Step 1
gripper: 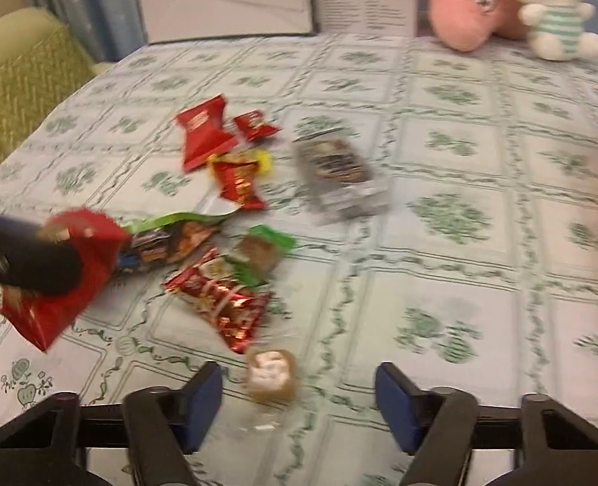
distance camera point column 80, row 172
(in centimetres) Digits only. 33.8
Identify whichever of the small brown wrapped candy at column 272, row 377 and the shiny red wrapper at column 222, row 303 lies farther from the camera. shiny red wrapper
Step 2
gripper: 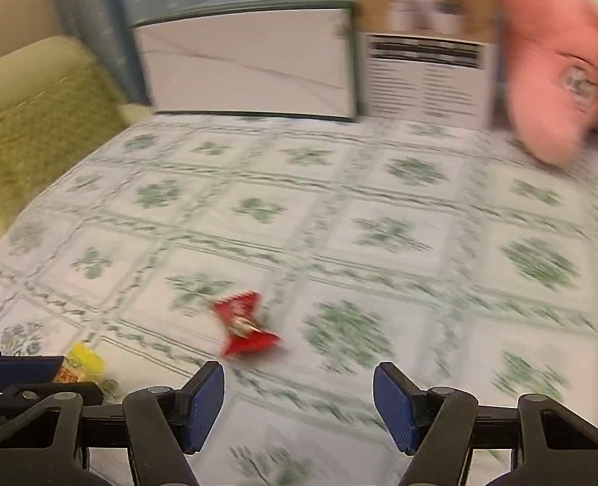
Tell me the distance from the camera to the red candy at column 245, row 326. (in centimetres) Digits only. 21.6
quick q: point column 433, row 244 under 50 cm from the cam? Yep
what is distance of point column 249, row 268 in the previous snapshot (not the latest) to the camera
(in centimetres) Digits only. 21.8
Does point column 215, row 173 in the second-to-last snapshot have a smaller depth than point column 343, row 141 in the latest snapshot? Yep
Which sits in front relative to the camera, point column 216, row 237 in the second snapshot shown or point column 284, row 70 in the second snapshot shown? point column 216, row 237 in the second snapshot shown
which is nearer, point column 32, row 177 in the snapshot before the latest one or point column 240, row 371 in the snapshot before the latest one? point column 240, row 371 in the snapshot before the latest one
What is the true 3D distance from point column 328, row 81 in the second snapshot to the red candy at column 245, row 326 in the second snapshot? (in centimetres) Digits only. 28.7
